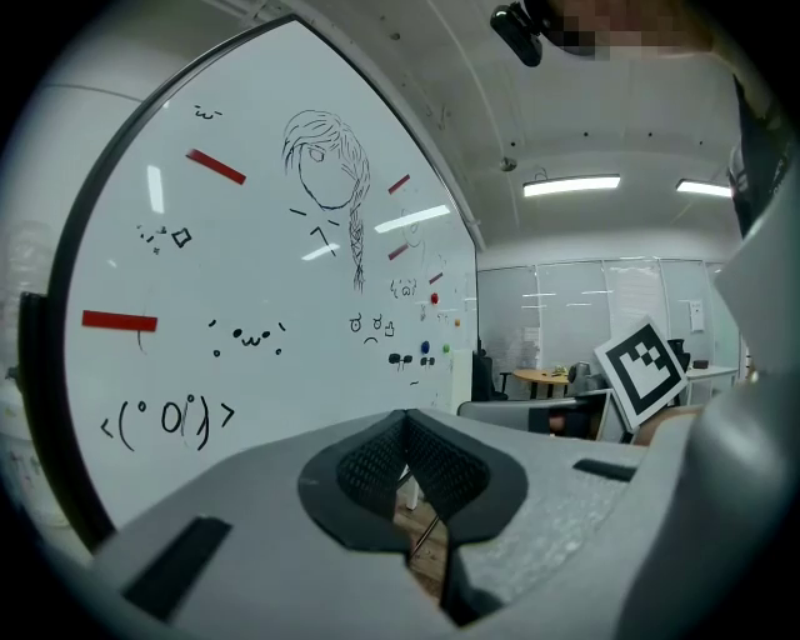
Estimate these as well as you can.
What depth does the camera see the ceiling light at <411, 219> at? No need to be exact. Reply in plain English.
Looks like 40 cm.
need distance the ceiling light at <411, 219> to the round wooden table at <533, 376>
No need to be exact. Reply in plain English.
Close to 245 cm.
